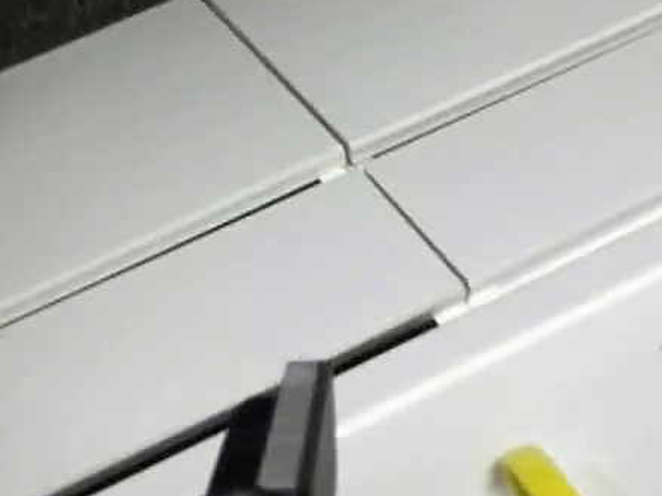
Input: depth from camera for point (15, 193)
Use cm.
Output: That's 77 cm.
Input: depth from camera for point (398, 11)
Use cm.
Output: That's 83 cm.
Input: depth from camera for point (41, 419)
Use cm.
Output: That's 50 cm.
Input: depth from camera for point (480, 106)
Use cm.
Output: That's 64 cm.
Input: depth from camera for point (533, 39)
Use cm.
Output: That's 69 cm.
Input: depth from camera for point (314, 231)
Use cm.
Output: That's 57 cm.
